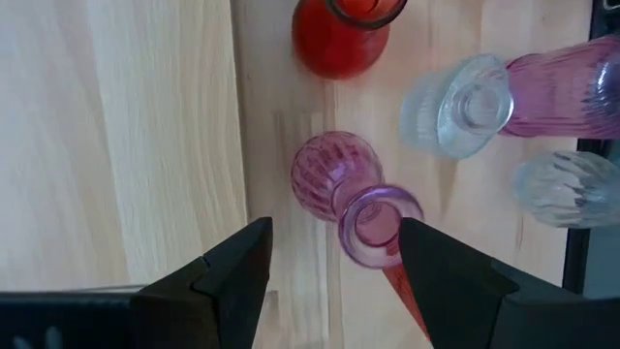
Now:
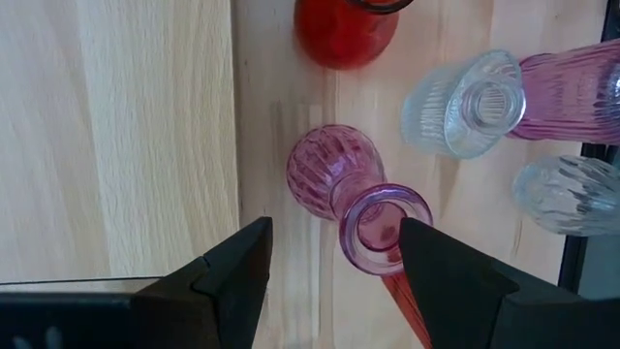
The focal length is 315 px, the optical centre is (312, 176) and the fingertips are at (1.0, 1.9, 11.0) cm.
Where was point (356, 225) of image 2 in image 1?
[354, 223]
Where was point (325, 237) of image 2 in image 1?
[331, 239]
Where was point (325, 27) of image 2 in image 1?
[320, 42]
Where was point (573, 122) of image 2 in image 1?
[562, 119]
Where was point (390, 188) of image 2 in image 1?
[383, 189]
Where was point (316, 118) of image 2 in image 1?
[317, 126]
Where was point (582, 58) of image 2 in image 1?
[567, 58]
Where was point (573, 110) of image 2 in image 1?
[562, 107]
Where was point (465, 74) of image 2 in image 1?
[454, 78]
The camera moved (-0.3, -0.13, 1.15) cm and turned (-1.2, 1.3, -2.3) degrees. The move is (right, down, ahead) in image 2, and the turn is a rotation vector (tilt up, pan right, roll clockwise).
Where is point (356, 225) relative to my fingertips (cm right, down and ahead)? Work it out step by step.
Same point in image 1: (354, 223)
Lens distortion: small
Corrected for the turn = (354, 223) rotated by (1.2, -1.3, 2.3) degrees = (345, 218)
Disparity in x = 345 - 356 = -11 px
Pixels from centre = 345 - 312 = 33 px
Depth = (focal length * move right - pixels from centre * move ahead) / disparity = (315 * (-0.3) - 33 * 1.15) / (-11) = (-94.5 - 37.95) / (-11) = -132.45 / (-11) = 12.0 cm
Right of the camera = (x - centre x) * depth / focal length = (356 - 312) * 12.0 / 315 = 1.7 cm
Down from the camera = (y - centre y) * depth / focal length = (225 - 176) * 12.0 / 315 = 1.9 cm
Offset = (right, down, depth) - fingertips = (1.7, 1.9, 12.0) - (1.0, 1.9, 11.0) = (0.7, 0.0, 1.0) cm
If I closed now, would that point be between the fingertips? maybe
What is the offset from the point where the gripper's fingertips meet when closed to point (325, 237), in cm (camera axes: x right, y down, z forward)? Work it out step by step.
Same point in image 1: (331, 239)
Lens distortion: small
Corrected for the turn = (331, 239) rotated by (1.2, -1.3, 2.3) degrees = (321, 233)
Disparity in x = 321 - 325 = -4 px, too small to triangulate
Estimated depth: about 26.5 cm
Right of the camera = (x - centre x) * depth / focal length = (325 - 312) * 26.5 / 315 = 1.1 cm
Down from the camera = (y - centre y) * depth / focal length = (237 - 176) * 26.5 / 315 = 5.1 cm
Offset = (right, down, depth) - fingertips = (1.1, 5.1, 26.5) - (1.0, 1.9, 11.0) = (0.1, 3.2, 15.5) cm
If I closed now, would that point be between the fingertips? no
